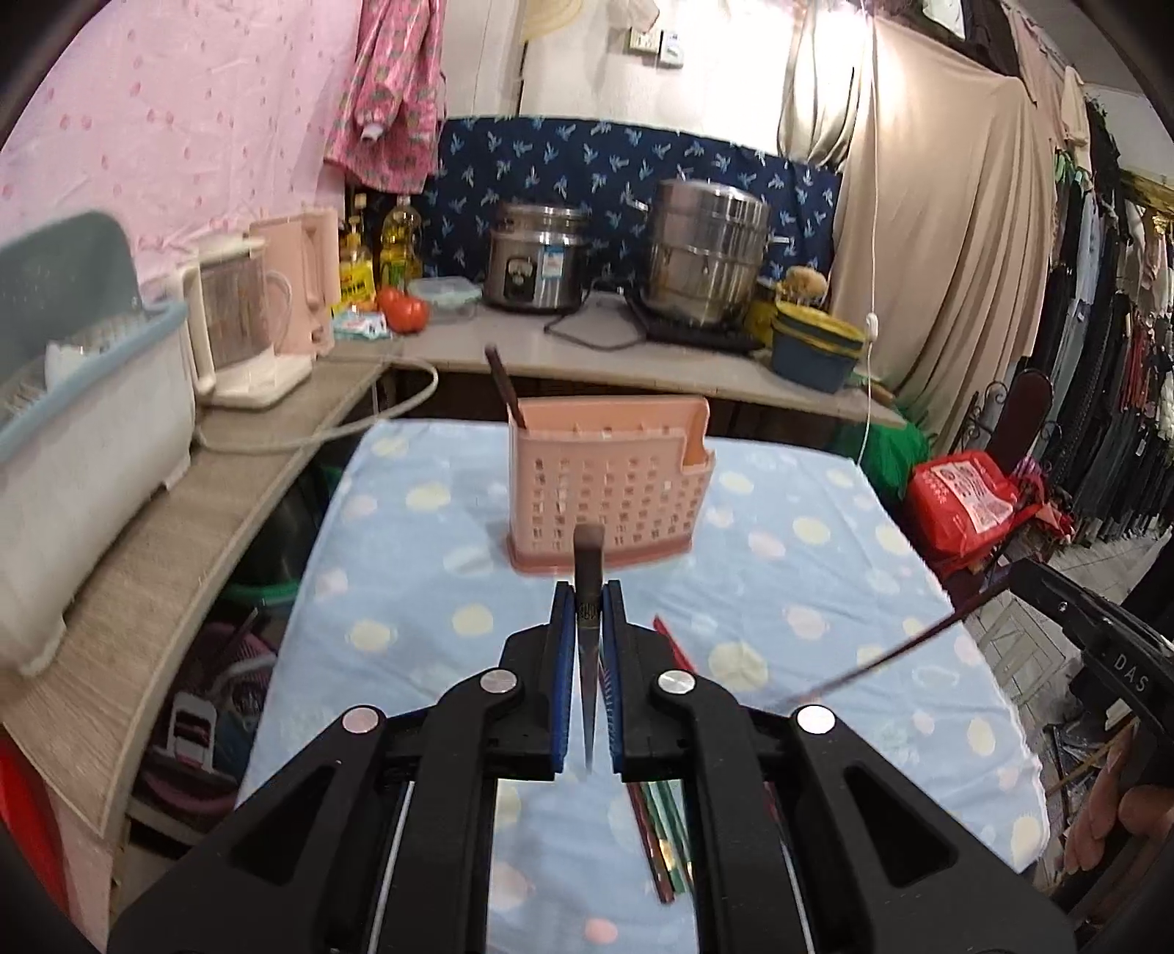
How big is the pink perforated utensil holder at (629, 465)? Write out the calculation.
Real span ≈ 15.8 cm
Edge pixels: (609, 398), (612, 566)
Apparent span = √((612 − 609)² + (566 − 398)²) = 168 px
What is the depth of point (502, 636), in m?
0.347
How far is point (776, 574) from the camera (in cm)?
43.7
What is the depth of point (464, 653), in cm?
32.7
